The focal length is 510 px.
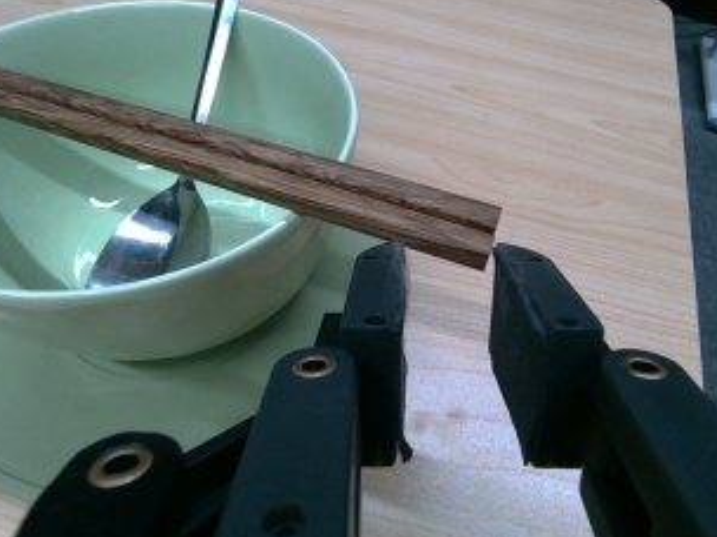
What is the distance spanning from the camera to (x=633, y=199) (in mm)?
220

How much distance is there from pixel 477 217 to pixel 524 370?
29 mm

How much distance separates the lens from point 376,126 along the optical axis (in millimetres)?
250

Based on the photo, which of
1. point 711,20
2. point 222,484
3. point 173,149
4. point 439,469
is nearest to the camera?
point 222,484

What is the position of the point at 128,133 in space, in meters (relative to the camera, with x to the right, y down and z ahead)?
(-0.055, -0.033, 0.129)

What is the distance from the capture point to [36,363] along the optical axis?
167mm

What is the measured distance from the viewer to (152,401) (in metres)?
0.158

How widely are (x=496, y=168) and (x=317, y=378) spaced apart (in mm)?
186

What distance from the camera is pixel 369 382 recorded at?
3.03 inches

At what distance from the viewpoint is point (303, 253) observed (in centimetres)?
13.3

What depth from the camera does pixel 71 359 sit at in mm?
167

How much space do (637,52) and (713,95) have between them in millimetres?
1375

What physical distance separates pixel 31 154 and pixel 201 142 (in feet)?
0.274

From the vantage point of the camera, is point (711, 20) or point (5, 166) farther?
point (711, 20)

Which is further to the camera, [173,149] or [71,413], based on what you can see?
[71,413]

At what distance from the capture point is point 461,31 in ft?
1.012

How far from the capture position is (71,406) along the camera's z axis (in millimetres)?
158

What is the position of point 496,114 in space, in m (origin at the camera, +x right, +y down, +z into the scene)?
(0.071, -0.079, 0.257)

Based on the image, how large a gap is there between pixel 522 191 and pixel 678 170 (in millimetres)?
82

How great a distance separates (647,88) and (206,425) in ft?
0.924

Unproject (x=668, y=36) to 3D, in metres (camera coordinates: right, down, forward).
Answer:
(0.200, -0.150, 0.311)

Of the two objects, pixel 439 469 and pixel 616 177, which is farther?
pixel 616 177

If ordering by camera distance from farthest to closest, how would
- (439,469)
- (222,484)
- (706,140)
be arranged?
(706,140) → (439,469) → (222,484)
